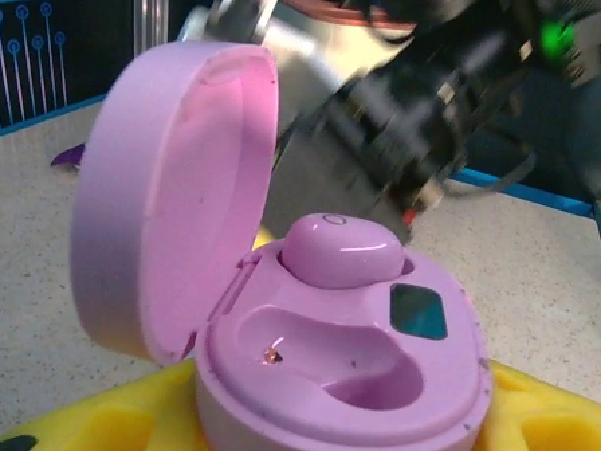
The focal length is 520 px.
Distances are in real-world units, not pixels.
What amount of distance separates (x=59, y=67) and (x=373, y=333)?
0.773 metres

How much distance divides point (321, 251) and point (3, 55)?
69.9 cm

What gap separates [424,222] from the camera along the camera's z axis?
1.933 feet

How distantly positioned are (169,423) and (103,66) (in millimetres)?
832

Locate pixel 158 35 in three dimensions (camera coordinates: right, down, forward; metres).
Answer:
(-0.229, -0.308, 0.844)

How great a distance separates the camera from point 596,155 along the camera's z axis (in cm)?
68.4

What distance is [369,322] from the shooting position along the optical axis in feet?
0.239

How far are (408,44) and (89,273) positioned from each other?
0.777 ft

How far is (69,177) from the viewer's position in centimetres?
57.0

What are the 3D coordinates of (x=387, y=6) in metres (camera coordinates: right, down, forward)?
(0.039, -0.100, 0.230)

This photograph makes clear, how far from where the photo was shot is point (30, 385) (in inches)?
13.50

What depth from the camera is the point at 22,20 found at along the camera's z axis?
2.124ft

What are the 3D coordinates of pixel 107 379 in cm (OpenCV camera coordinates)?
(-12.5, 10.0, 35.5)

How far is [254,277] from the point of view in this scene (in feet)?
0.274

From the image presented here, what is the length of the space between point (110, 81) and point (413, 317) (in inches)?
33.53

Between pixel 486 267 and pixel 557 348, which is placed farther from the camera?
pixel 486 267

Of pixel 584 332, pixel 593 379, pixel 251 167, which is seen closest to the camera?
pixel 251 167

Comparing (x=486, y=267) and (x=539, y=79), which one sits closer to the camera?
(x=486, y=267)

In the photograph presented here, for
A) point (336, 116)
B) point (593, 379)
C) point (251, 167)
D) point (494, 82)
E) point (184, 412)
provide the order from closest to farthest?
point (184, 412)
point (251, 167)
point (336, 116)
point (494, 82)
point (593, 379)

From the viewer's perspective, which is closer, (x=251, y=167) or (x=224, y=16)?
(x=251, y=167)

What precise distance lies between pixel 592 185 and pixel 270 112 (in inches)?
29.14

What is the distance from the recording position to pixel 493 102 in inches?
9.63

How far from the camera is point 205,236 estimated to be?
8.2 cm
